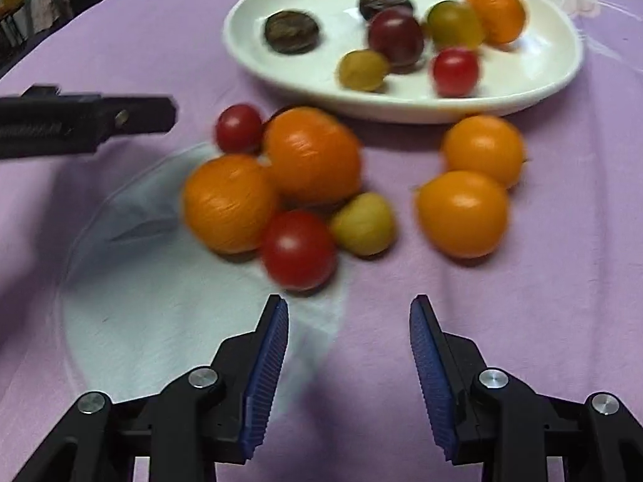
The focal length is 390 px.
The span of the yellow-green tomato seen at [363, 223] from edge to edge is 2.6 cm.
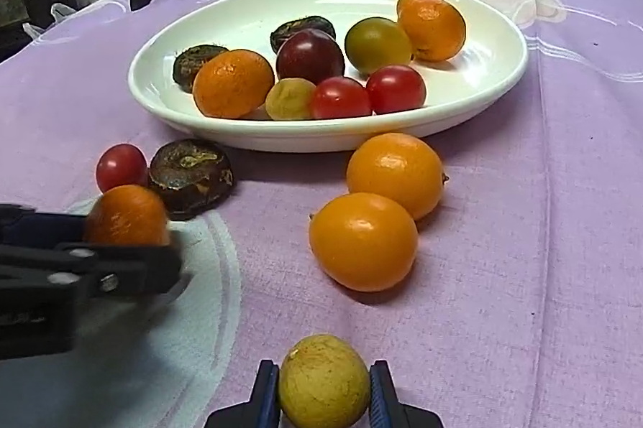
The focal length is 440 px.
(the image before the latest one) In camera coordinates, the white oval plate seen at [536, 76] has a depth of 22.4 cm.
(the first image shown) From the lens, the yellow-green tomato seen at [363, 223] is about 14.9 cm away.
